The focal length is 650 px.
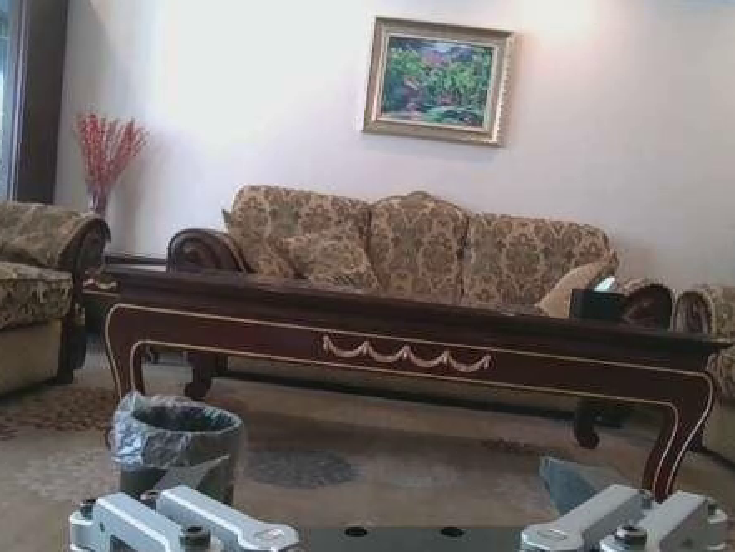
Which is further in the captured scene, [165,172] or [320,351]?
[165,172]

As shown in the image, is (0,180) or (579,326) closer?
(579,326)

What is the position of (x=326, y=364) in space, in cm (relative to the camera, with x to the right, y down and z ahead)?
(-11.2, 24.4, 176.8)

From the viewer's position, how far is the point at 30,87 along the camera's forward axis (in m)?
3.533

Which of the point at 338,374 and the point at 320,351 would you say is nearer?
the point at 320,351

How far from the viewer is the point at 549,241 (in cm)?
349.4

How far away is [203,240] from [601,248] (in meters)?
2.054

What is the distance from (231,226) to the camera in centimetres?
309.1

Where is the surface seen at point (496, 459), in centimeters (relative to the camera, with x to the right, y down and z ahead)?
(42.5, 60.8, 212.2)

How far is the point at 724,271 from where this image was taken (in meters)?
3.791

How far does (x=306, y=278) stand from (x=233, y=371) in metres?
0.595

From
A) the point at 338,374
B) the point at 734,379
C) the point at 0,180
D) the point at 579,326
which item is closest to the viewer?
the point at 579,326

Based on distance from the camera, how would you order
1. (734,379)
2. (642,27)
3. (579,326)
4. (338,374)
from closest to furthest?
(579,326) → (734,379) → (338,374) → (642,27)

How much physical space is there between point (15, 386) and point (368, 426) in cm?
121.8

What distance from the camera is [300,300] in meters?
1.746

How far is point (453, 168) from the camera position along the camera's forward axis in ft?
12.593

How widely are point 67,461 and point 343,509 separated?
0.728 m

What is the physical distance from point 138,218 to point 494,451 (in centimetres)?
261.6

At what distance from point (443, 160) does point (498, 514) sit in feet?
8.394

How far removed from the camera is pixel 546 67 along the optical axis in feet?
12.512

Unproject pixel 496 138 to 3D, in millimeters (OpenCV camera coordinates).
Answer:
(736, -783, 3805)

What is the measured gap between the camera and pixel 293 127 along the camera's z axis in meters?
3.851

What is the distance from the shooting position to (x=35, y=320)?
210.0 centimetres
